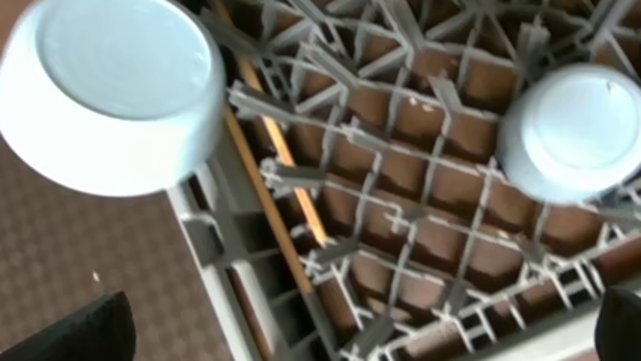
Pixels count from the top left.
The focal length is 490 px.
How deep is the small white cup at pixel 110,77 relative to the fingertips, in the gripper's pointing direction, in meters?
The small white cup at pixel 110,77: 0.157 m.
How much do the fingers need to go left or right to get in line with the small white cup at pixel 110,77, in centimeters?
Something like 12.6 cm to the left.
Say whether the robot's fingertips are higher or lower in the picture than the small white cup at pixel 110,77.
The robot's fingertips are lower in the picture.
